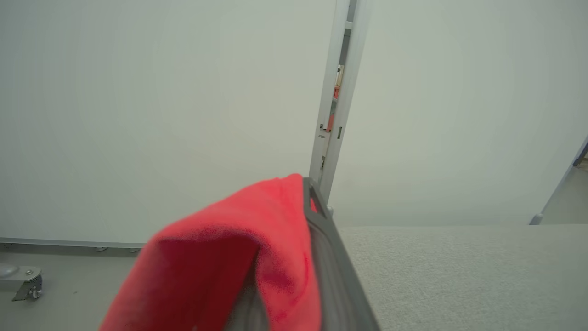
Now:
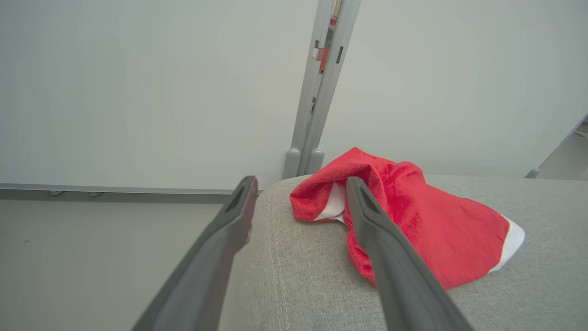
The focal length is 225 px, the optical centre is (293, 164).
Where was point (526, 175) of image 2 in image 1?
[530, 222]
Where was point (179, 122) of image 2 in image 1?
[213, 187]
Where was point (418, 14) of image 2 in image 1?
[398, 97]
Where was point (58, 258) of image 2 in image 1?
[101, 309]
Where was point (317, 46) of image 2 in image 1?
[321, 125]
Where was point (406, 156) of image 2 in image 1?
[409, 207]
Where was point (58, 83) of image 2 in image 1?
[124, 160]
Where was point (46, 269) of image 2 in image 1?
[91, 319]
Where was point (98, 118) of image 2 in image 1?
[150, 186]
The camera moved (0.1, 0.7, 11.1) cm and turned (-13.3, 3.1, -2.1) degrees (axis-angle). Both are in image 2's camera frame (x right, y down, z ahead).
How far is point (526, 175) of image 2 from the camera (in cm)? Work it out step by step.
Match in image 1: (530, 222)
Lens distortion: too large to triangulate
Depth ≈ 88.5 cm
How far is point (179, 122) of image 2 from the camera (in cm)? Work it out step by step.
Match in image 1: (213, 187)
Lens distortion: small
Without the rotation = (213, 187) rotated by (13.3, -3.1, 2.1) degrees = (199, 131)
Shift in x = 199 - 179 = 20 px
Pixels from centre = 199 - 293 = -94 px
Depth = (focal length * move right - pixels from centre * move ahead) / shift = (225 * 0.1 - (-94) * 11.1) / 20 = (22.5 - (-1043.4)) / 20 = 1065.9 / 20 = 53.3 cm
